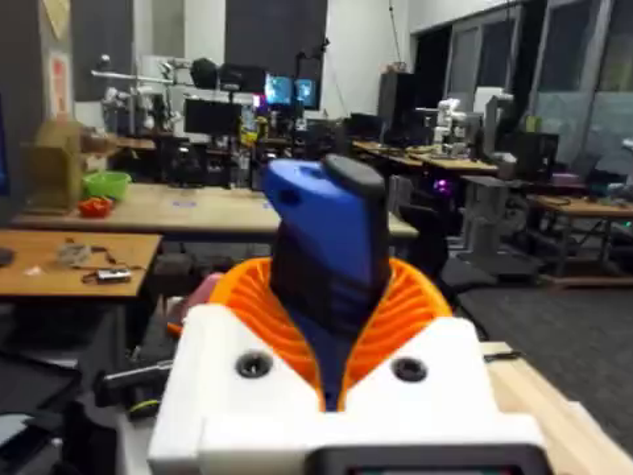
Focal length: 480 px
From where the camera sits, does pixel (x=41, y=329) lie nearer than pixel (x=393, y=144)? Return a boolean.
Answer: True
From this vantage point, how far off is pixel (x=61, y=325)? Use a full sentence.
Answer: The distance between the camera and pixel (x=61, y=325) comes out to 1.66 meters.
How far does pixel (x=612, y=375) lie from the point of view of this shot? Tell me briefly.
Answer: Pixel (x=612, y=375) has a depth from the camera of 2.44 meters.
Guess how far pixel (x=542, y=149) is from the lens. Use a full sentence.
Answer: Relative to the camera, pixel (x=542, y=149) sits at a depth of 3.94 meters.
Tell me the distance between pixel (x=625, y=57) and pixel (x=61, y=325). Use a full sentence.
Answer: A string stretched from pixel (x=625, y=57) to pixel (x=61, y=325) would measure 5.33 meters.
